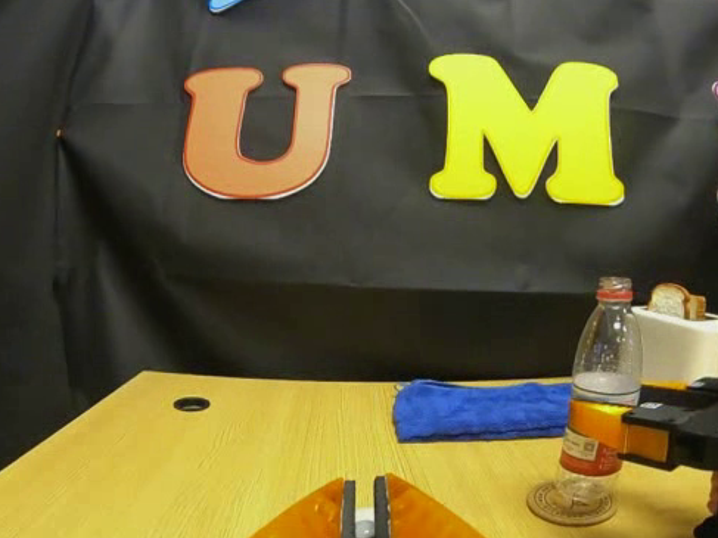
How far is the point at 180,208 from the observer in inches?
28.07

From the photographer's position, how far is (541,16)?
2.202 ft

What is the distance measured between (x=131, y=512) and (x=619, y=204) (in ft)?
2.587

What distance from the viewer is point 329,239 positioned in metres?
0.693

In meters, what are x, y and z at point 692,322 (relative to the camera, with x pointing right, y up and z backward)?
(0.455, -0.078, -0.515)

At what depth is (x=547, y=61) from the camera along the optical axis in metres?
0.668

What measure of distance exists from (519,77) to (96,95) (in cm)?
76.8

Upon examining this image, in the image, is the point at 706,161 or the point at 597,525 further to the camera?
the point at 706,161

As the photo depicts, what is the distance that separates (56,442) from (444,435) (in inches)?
17.21

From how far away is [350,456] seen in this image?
0.449m

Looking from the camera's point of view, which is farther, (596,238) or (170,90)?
(170,90)

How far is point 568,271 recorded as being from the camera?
26.38 inches

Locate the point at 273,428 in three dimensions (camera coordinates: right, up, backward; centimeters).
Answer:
(-10.1, -21.0, -50.8)

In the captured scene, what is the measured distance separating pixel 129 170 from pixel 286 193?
29.3 centimetres

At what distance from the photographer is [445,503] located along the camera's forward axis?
1.169 ft

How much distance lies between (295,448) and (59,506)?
257mm

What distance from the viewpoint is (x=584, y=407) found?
30.2cm

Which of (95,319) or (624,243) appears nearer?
(624,243)

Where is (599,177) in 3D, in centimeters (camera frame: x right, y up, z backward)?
(38.3, 17.0, -66.3)

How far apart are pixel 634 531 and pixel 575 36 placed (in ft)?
2.726

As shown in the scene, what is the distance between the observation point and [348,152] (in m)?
0.706
